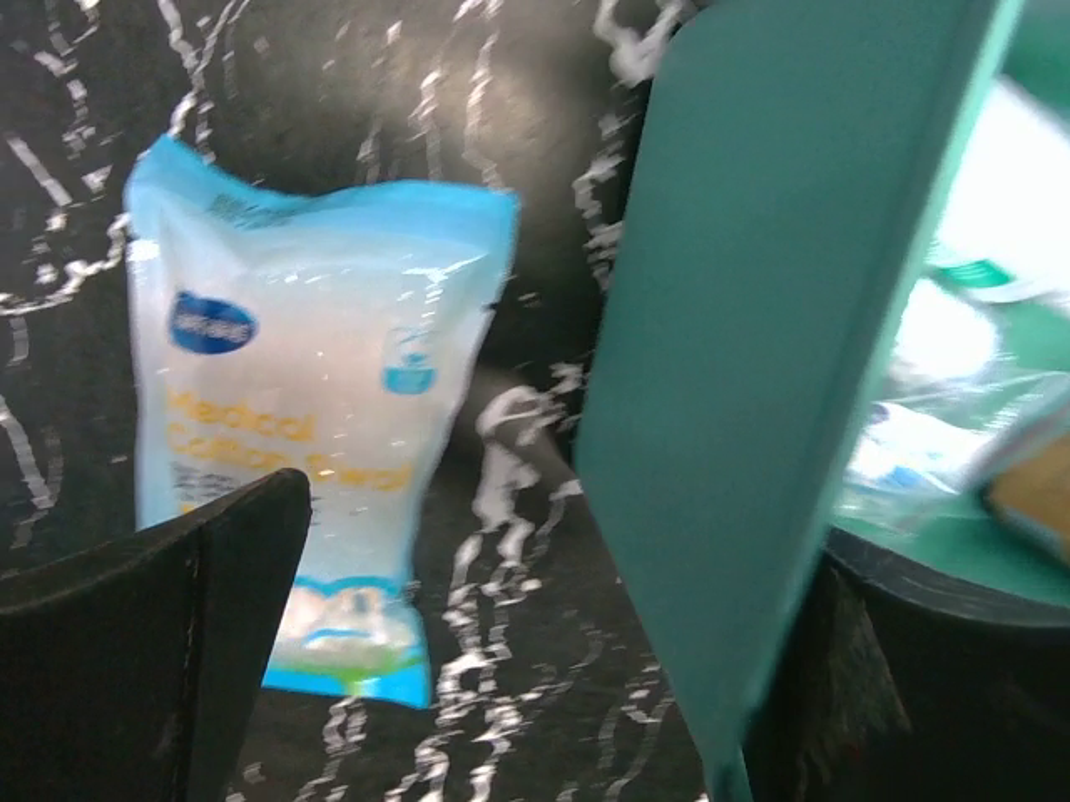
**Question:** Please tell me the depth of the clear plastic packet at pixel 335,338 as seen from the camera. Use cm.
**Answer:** It's about 16.1 centimeters away.

